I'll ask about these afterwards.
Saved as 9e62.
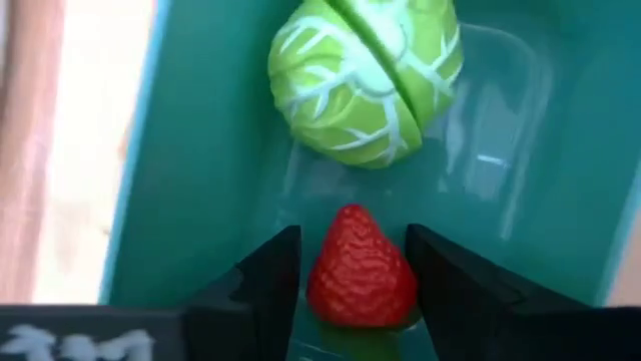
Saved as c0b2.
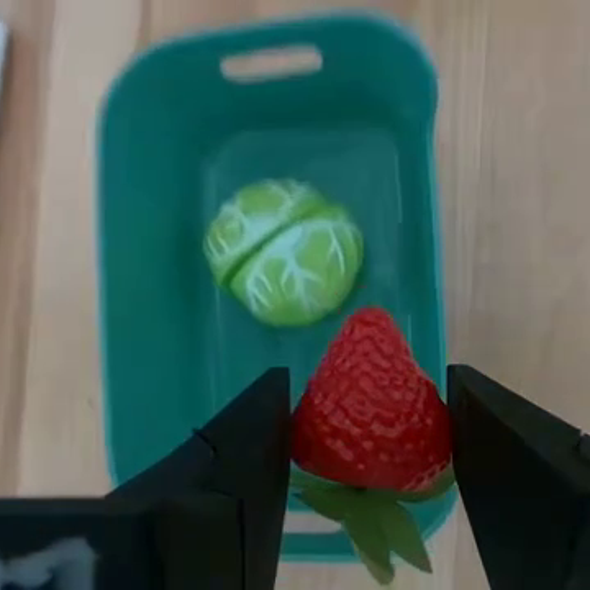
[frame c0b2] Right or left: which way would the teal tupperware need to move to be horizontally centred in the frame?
right
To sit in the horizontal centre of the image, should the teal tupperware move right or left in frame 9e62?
left
